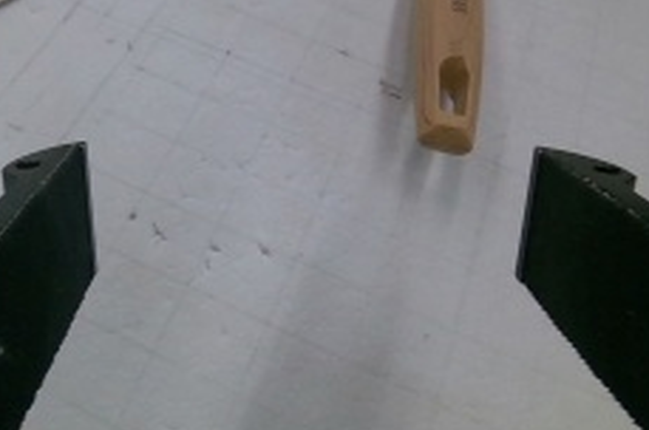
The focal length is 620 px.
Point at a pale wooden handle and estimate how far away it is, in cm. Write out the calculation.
Pixel: (449, 12)
Endpoints: (415, 26), (483, 26)
Apparent size = 483 - 415 = 68 px
Real size ≈ 2.1 cm
Depth = focal length × real size / apparent size = 620 × 2.1 / 68 = 19.1 cm
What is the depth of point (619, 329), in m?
0.081
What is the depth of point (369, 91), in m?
0.208
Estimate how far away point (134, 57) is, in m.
0.206
